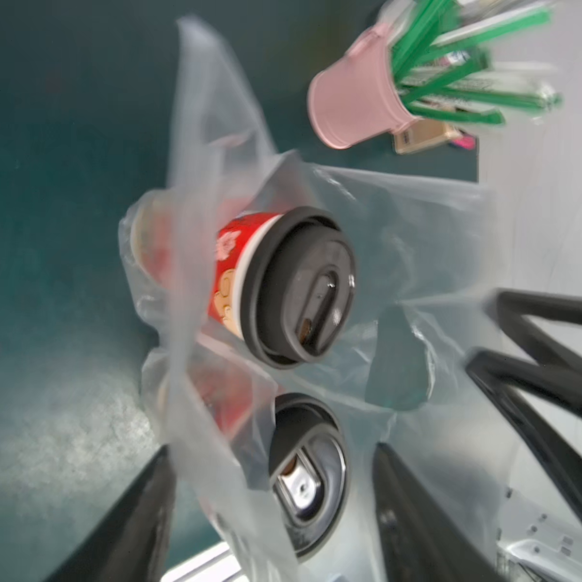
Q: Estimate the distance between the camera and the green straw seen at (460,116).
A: 12.5in
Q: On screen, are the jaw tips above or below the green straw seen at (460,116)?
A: Below
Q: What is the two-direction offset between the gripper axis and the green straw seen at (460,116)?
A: Right 7.2in; up 3.2in
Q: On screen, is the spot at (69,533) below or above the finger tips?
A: Below
